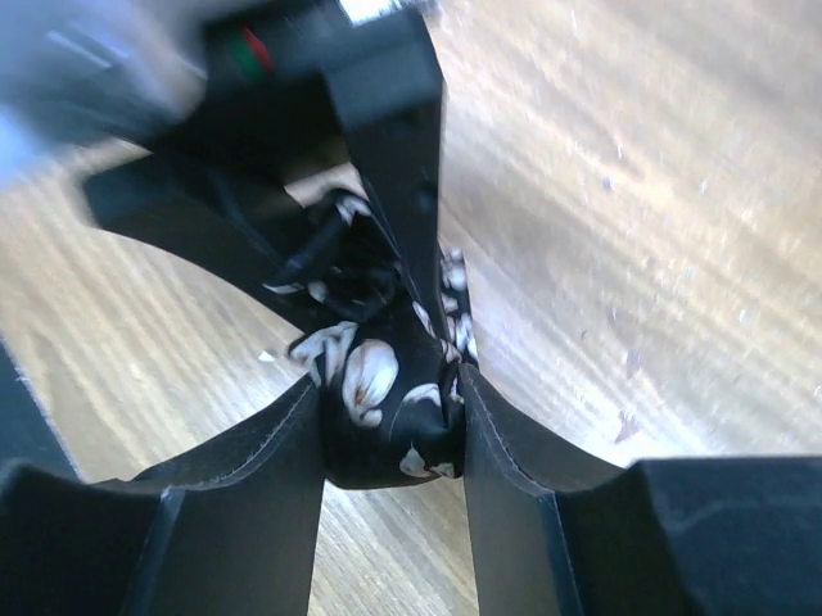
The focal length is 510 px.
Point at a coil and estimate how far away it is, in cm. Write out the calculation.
Location: (380, 379)
Edges: (354, 194), (393, 485)
Apparent size = √((393 - 354)² + (485 - 194)²) = 294 px
Actual size ≈ 7.6 cm
Distance from the camera = focal length × actual size / apparent size = 510 × 7.6 / 294 = 13.2 cm
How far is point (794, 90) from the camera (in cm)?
25.4
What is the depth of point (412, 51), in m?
0.09
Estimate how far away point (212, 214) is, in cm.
11.1
